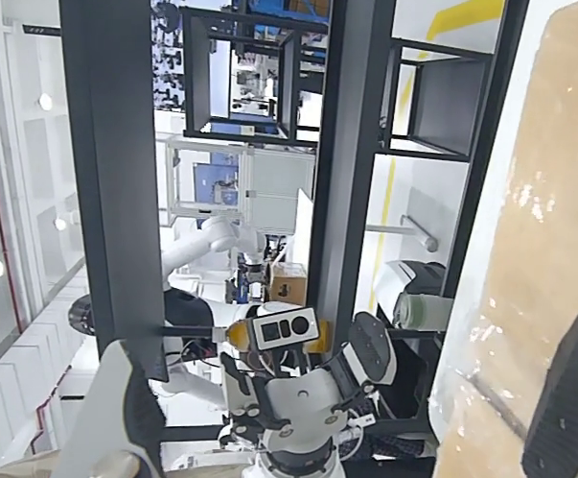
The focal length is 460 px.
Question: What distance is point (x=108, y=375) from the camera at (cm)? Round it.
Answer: Looks like 11 cm.

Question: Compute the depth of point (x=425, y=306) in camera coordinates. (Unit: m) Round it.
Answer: I'd estimate 1.01 m.

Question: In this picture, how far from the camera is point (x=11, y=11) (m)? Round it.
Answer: 4.59 m, roughly.

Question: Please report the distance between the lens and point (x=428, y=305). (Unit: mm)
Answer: Around 1005 mm.

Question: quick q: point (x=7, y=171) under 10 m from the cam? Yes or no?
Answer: yes

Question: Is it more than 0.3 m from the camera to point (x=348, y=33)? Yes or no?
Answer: yes

